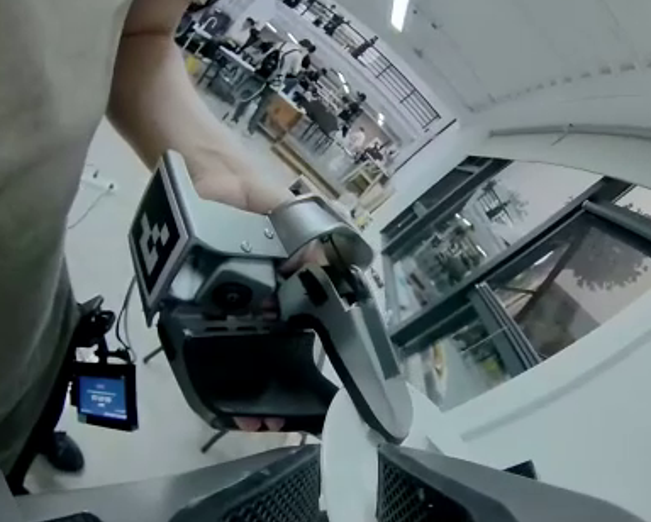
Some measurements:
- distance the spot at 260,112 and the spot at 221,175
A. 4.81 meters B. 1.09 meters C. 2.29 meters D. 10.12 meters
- A
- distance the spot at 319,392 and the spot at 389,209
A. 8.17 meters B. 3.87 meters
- B
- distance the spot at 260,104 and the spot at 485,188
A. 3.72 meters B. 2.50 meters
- A
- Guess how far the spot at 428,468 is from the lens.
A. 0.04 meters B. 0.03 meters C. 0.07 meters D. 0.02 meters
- C
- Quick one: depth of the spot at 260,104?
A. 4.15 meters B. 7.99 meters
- A
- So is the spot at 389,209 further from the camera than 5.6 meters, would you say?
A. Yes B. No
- B
